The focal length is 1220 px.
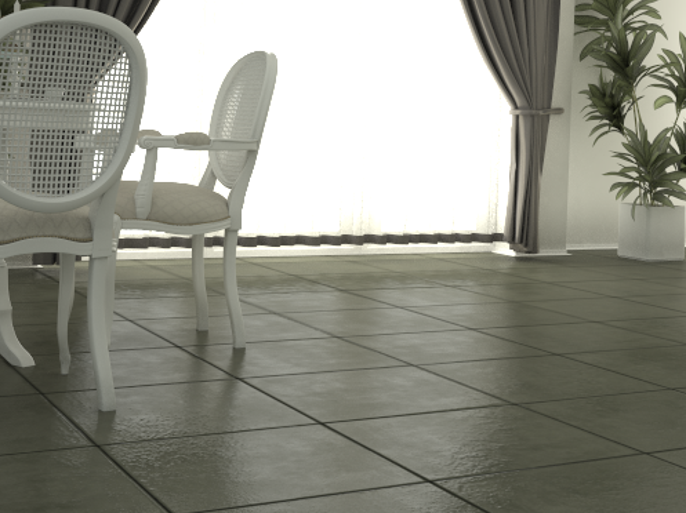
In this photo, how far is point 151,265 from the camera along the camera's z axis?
22.3 feet

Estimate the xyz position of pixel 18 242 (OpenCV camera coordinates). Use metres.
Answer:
(-0.83, -0.04, 3.22)

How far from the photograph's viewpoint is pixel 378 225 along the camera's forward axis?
733cm

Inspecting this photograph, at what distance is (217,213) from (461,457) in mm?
1600

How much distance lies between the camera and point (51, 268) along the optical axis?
6.56 meters

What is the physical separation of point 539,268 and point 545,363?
3030 mm

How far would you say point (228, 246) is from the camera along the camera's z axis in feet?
14.2

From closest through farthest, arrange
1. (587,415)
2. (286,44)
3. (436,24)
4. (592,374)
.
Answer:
(587,415) < (592,374) < (286,44) < (436,24)

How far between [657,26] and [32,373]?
5.35 m

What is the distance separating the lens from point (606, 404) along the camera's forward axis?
3.57 m

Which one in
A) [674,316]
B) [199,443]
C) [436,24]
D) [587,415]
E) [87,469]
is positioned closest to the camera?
[87,469]

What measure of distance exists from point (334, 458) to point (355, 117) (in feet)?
14.7

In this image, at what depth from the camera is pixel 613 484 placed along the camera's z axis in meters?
2.76

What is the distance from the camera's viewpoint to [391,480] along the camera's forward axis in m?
2.78

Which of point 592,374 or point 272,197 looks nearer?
point 592,374

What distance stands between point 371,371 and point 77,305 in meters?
1.76

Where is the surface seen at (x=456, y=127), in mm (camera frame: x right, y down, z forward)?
(699, -797, 7476)

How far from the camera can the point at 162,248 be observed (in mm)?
7125

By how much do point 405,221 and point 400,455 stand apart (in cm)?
445

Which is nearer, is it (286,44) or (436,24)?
(286,44)

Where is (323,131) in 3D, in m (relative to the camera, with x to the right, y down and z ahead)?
(-0.11, -0.73, 7.07)

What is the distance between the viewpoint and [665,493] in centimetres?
270
